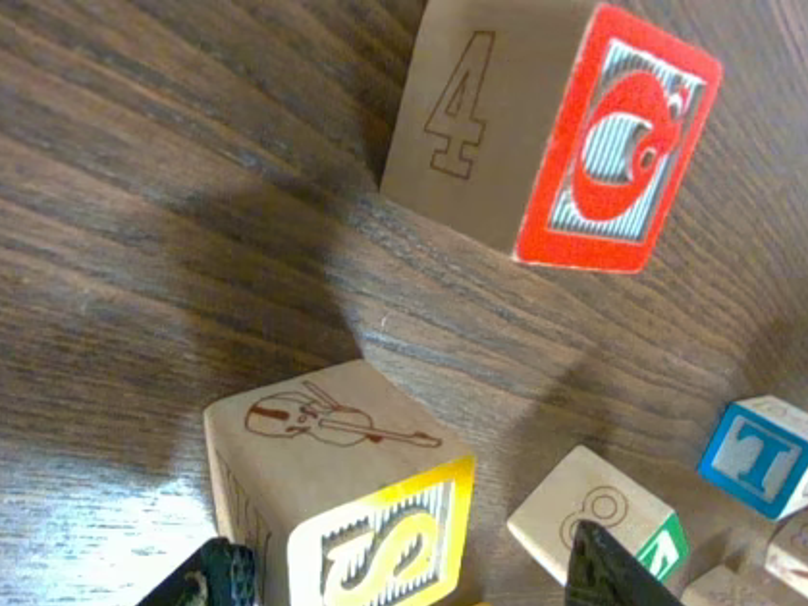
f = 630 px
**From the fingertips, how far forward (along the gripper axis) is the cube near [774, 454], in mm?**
100 millimeters

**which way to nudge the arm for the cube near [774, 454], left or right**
Right

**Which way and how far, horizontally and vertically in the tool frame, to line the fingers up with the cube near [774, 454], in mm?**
130 millimeters to the right and 50 millimeters down

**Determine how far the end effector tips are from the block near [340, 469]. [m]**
0.020 meters

